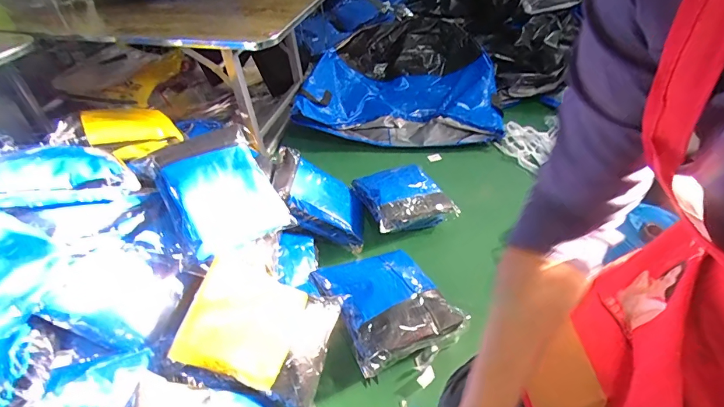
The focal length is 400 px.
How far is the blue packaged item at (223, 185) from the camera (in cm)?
83.7
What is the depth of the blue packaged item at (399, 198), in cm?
108.1
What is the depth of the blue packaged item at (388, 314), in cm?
83.5
